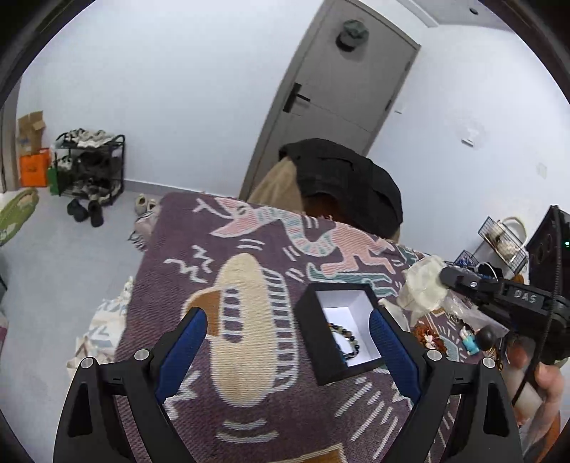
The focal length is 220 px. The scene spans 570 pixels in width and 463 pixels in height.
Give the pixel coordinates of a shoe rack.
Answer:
(91, 166)

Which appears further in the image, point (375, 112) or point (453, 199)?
point (375, 112)

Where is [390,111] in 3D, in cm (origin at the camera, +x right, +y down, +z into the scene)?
(85.0, -112.1, 139.9)

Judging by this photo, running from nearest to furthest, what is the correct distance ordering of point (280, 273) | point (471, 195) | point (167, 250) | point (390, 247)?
point (167, 250) < point (280, 273) < point (390, 247) < point (471, 195)

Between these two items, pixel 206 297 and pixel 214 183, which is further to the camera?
pixel 214 183

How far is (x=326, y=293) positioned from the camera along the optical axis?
0.29m

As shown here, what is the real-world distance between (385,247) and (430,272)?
1.214ft

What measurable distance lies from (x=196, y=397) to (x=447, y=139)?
60.20 inches

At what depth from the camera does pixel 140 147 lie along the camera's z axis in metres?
1.24

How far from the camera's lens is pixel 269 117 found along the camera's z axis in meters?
1.34

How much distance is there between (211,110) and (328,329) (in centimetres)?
154.6

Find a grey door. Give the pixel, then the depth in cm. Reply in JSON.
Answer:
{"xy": [342, 96], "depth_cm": 130.8}

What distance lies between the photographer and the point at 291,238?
0.43m

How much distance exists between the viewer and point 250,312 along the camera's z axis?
266 millimetres

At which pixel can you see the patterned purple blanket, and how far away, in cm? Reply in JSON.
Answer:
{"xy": [227, 355], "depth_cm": 21.0}

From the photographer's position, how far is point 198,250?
308 mm

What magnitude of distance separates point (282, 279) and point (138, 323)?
217 millimetres

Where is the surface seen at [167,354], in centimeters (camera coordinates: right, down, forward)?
(-4.6, 4.1, 6.9)

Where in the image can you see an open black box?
(338, 331)

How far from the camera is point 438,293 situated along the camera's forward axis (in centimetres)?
17.6

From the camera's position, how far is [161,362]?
0.209ft
